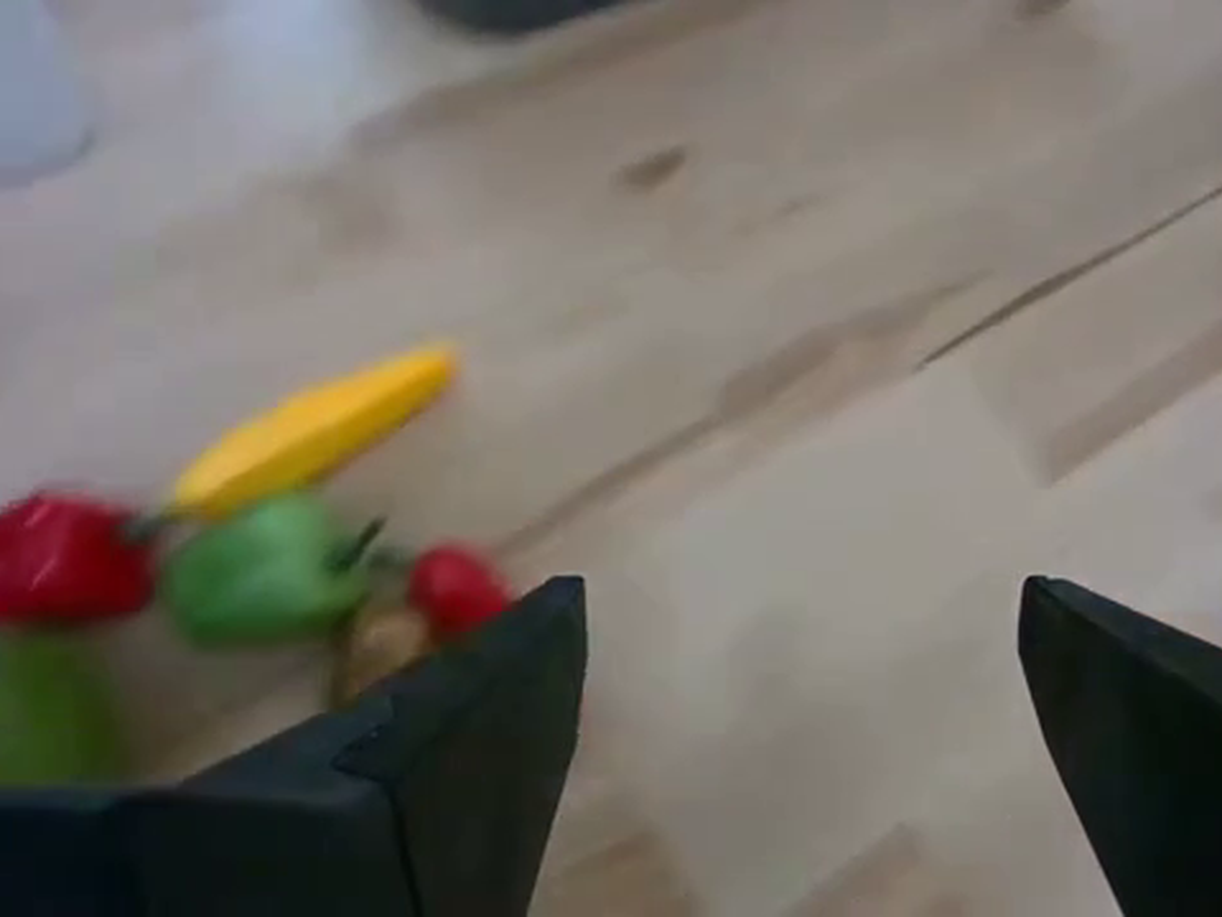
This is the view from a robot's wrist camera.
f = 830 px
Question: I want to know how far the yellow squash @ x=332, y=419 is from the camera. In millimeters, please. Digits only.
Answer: 177

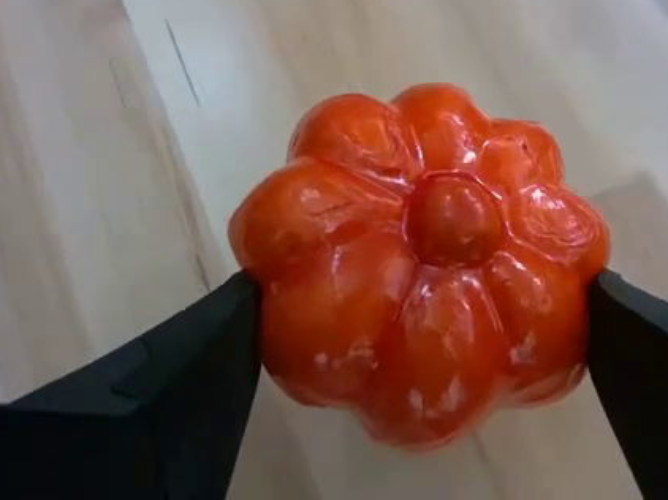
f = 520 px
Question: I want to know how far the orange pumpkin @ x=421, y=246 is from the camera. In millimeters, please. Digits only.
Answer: 95

